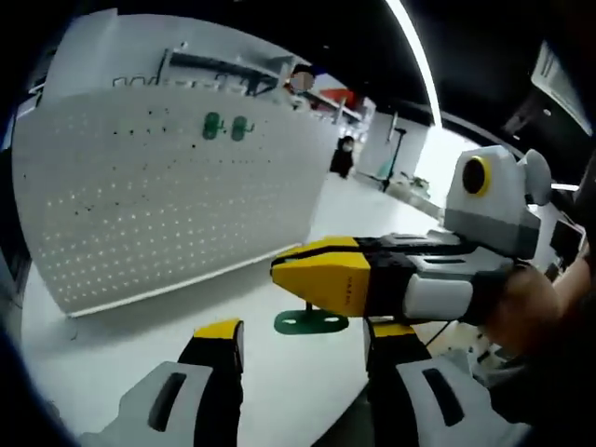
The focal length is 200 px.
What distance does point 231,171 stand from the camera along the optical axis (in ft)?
1.082

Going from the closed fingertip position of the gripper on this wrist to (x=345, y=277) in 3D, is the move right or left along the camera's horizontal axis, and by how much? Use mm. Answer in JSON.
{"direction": "right", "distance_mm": 21}

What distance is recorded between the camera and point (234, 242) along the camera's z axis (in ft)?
1.373

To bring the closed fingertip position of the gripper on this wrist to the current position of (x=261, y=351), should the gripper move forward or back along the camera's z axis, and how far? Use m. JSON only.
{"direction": "forward", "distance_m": 0.164}

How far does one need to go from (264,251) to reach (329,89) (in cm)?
418.2

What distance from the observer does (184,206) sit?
292 mm

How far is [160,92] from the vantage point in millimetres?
169

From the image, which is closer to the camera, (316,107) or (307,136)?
(307,136)

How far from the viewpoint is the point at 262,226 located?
18.10 inches

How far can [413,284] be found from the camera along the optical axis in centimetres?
7.0

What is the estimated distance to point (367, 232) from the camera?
33.66 inches

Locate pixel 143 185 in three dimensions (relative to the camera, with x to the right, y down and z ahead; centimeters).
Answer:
(-23.3, -6.3, 22.1)

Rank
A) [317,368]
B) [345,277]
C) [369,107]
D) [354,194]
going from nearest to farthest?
1. [345,277]
2. [317,368]
3. [354,194]
4. [369,107]

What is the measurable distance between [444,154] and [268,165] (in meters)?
5.553

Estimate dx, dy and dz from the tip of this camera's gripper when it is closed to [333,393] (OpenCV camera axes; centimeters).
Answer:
(5.7, 22.2, 11.4)

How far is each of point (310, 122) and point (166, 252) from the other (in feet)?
1.322

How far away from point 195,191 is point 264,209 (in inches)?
6.79

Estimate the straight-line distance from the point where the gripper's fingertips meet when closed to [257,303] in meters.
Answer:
0.294

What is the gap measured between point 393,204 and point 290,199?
1.337m

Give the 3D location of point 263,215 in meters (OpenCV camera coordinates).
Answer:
(-0.086, -0.028, 0.445)

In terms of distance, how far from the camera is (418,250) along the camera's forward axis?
10.2 centimetres

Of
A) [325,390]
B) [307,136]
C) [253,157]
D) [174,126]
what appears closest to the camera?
[174,126]

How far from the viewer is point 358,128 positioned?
417.1 centimetres

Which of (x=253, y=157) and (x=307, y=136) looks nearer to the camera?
(x=253, y=157)

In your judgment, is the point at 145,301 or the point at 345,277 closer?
the point at 345,277

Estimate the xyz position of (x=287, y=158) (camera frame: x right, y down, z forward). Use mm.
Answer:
(-29, -150, 411)
